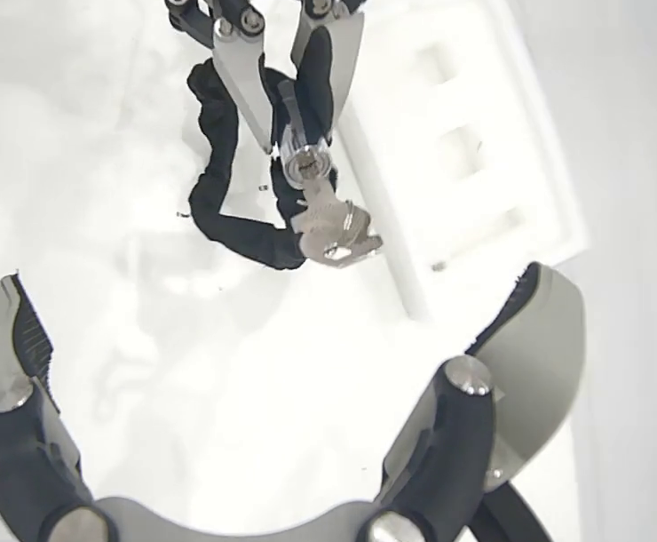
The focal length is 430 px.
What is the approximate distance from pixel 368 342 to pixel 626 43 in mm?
1460

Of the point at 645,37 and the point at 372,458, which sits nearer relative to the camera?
the point at 372,458

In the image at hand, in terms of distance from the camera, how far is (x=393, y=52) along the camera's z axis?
1.364 ft

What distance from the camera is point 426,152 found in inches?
17.03

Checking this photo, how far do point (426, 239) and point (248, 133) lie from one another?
0.204 meters

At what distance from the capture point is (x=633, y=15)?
1348 millimetres

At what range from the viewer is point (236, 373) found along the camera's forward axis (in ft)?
1.344

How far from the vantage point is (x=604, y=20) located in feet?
4.296

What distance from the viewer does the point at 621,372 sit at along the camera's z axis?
137.5cm

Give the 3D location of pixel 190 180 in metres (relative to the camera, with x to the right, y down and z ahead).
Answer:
(-0.131, -0.088, 0.384)

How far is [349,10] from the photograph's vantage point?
179 mm

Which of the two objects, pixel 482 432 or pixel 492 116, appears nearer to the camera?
pixel 482 432

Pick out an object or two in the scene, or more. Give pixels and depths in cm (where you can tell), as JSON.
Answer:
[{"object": "key", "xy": [333, 235]}, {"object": "black sleeved cable", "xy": [232, 225]}, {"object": "lock", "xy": [305, 161], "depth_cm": 16.6}]

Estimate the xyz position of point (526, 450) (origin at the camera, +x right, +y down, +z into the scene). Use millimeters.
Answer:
(34, 31, 80)

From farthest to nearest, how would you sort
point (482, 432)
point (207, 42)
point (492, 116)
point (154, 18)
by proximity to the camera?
point (492, 116), point (154, 18), point (207, 42), point (482, 432)

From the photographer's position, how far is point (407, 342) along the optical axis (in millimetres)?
470

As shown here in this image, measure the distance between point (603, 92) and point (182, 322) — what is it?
4.745ft

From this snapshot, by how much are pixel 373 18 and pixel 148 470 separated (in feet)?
1.586
